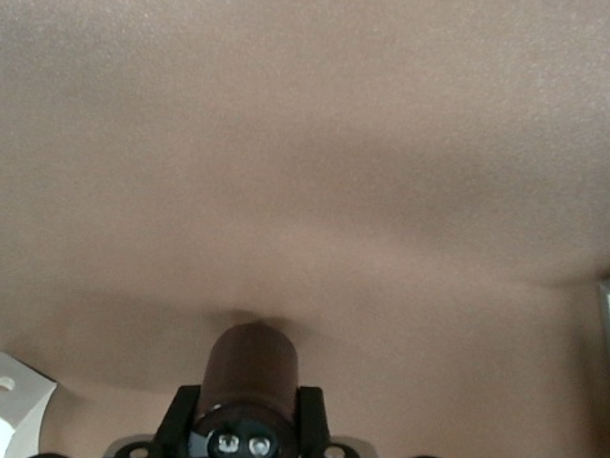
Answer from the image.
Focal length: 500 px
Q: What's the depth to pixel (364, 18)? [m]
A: About 0.143 meters
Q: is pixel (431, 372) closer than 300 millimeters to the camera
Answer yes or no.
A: Yes
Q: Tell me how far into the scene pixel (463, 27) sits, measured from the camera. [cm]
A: About 14.4 centimeters
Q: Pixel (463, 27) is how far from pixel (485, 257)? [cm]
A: About 7.1 centimeters
